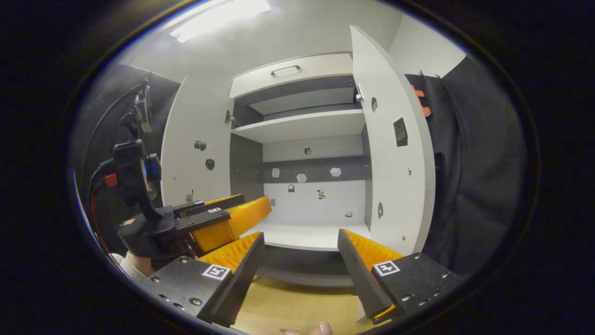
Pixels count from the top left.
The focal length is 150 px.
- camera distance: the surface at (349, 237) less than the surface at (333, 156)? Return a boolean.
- true
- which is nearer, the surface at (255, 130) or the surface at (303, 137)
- the surface at (255, 130)
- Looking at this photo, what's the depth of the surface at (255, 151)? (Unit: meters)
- 0.687 m
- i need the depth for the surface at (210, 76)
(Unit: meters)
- 0.366 m
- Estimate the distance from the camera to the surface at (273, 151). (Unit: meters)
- 0.729 m
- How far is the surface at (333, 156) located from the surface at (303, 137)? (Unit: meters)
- 0.163 m
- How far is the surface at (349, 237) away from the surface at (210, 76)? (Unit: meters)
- 0.644 m
